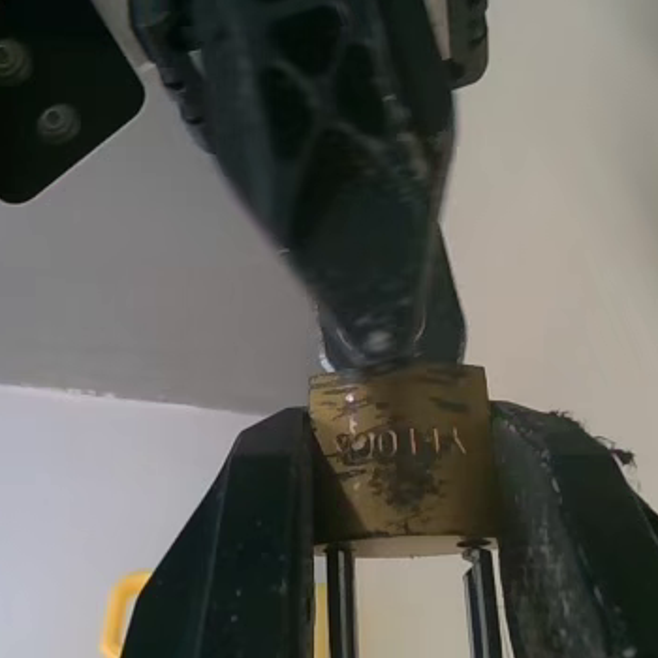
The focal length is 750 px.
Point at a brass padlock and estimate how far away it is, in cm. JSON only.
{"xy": [401, 433], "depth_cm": 9.1}
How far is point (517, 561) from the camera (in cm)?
8.5
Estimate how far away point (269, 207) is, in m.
0.082
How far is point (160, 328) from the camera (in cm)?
83.6
